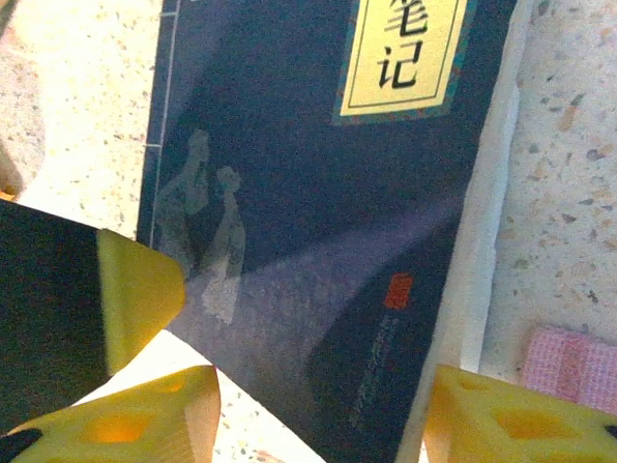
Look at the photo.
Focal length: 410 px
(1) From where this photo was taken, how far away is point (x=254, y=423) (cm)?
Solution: 14.1 cm
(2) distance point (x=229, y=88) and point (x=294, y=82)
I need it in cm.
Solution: 2.6 cm
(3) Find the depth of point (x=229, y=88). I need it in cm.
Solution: 13.5 cm
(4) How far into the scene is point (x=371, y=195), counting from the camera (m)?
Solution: 0.105 m
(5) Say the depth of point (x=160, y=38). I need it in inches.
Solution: 6.1 in
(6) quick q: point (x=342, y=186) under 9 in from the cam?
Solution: yes
